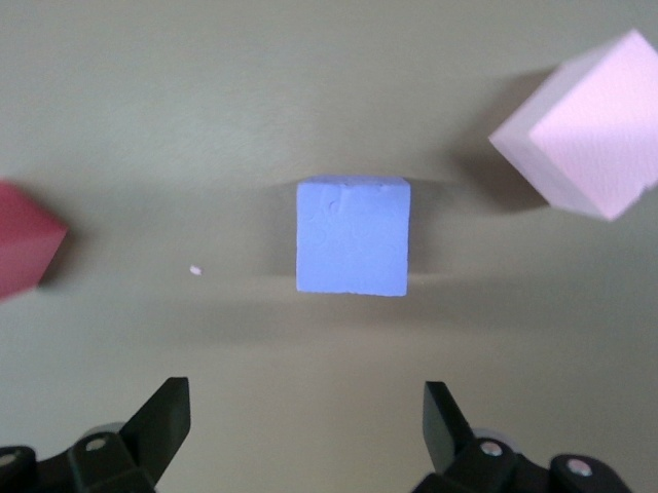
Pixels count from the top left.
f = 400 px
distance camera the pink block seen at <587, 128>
About 17.8 cm
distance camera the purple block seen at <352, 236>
About 20.5 cm
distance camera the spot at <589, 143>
About 17.9 cm
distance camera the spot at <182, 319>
About 29.3 cm
